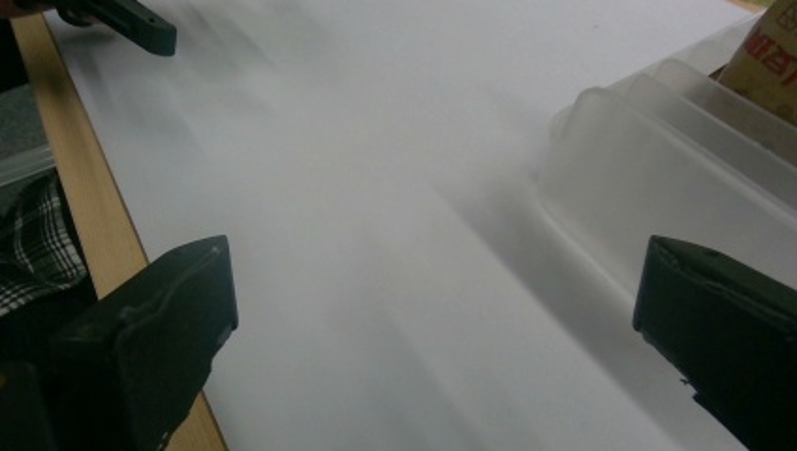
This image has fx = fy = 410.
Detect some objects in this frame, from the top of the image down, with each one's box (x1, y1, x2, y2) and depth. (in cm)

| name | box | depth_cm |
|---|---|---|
| translucent plastic container | [652, 60, 797, 163] | 18.9 |
| translucent plastic container | [626, 75, 797, 214] | 17.4 |

